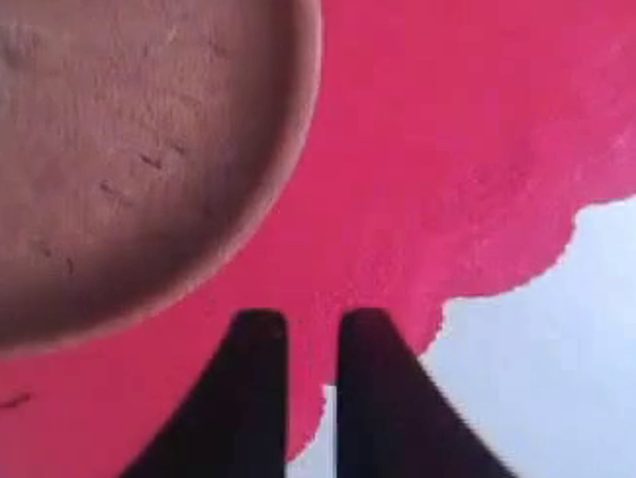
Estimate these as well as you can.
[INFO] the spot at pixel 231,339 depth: 0.11m
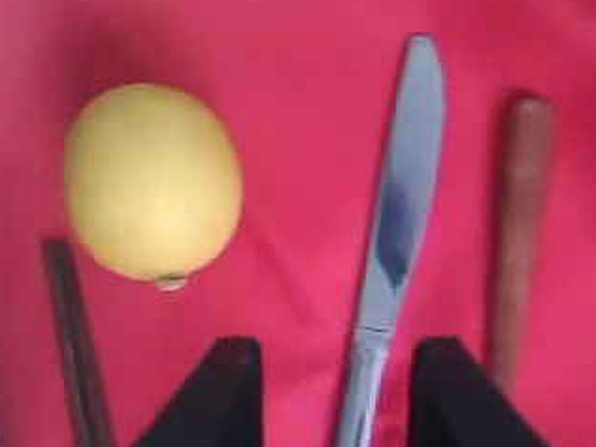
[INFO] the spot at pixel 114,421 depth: 0.30m
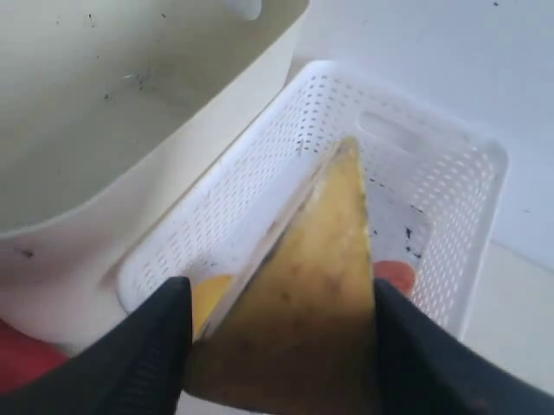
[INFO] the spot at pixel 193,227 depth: 0.23m
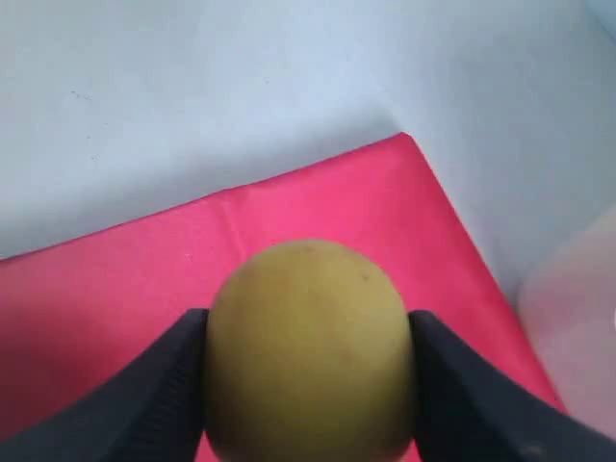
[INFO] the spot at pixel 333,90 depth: 0.36m
